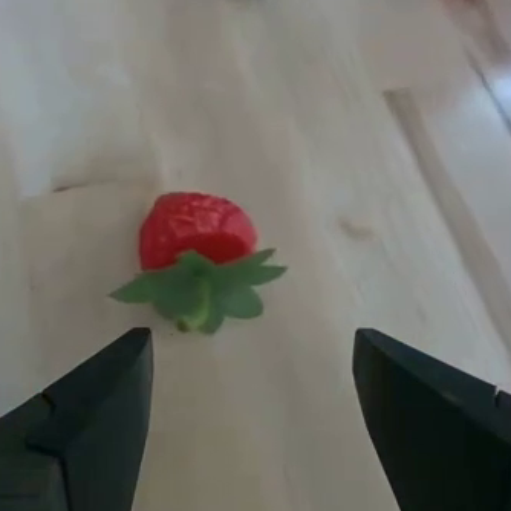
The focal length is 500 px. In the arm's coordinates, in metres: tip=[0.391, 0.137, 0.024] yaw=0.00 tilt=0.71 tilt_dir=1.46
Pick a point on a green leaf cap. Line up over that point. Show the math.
Green leaf cap: pixel (204, 286)
Going straight down, the gripper lands at: (245, 374)
Error right in the picture ≈ -0.013 m
Error up in the picture ≈ 0.019 m
Picture right, in the arm's axes = (cos(yaw), sin(yaw)) = (cos(0.00), sin(0.00)) = (1.000, 0.000)
Picture up, in the arm's axes = (-sin(yaw), cos(yaw)) = (0.000, 1.000)
Move = error right * picture right + error up * picture up = -0.013 * (1.000, 0.000) + 0.019 * (0.000, 1.000) = (-0.013, 0.019) m
Goal = tip + move = (0.391, 0.137) + (-0.013, 0.019) = (0.378, 0.156) m
Distance to move = sqrt((-0.013)^2 + 0.019^2) = 0.023 m
Lined up before moving (within 0.02 m)? 0.023 >= 0.02, so no
